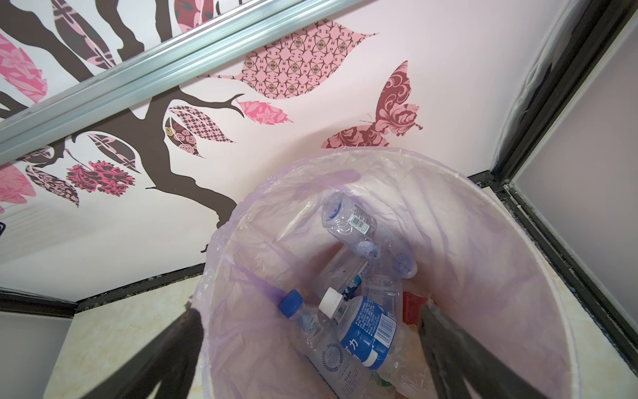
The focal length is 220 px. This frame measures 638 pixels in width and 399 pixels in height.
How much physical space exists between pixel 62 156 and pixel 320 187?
370mm

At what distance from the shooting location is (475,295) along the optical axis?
0.237 meters

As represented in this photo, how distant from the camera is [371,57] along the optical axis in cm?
29.5

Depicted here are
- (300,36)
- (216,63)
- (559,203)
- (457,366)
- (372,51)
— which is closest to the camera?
(457,366)

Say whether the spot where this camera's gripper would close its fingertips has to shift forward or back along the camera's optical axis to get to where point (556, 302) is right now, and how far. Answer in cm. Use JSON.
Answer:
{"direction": "forward", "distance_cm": 4.4}

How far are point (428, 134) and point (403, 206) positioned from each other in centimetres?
22.1

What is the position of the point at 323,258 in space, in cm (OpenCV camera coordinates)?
(2.4, 11.3, 38.9)

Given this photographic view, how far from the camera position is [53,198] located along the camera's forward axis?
1.218ft

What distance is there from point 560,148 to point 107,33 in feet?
2.178

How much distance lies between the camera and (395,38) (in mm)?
283

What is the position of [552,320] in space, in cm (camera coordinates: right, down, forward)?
(15.1, 7.6, 13.9)

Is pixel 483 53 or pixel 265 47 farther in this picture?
pixel 483 53

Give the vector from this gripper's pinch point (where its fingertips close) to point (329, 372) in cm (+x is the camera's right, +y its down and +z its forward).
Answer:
(2.7, 16.6, 18.8)

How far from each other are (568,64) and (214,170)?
554mm

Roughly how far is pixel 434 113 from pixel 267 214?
33.5cm

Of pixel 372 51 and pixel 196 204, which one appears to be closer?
pixel 372 51

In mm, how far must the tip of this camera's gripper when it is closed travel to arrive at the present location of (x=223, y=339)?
147

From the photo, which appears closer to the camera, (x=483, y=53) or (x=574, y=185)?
(x=483, y=53)

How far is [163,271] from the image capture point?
0.623 m

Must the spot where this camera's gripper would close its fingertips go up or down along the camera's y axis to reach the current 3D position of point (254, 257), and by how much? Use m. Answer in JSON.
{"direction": "down", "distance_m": 0.023}

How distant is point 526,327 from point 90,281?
33.81 inches

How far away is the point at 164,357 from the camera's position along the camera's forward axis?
0.072m

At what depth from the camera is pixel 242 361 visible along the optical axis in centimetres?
20.6

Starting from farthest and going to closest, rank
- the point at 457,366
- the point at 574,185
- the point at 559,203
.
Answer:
the point at 559,203 → the point at 574,185 → the point at 457,366

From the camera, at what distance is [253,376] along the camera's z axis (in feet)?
0.676

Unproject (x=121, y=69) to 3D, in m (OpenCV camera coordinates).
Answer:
(-0.191, -0.114, 0.227)

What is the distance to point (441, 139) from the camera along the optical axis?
0.440 m
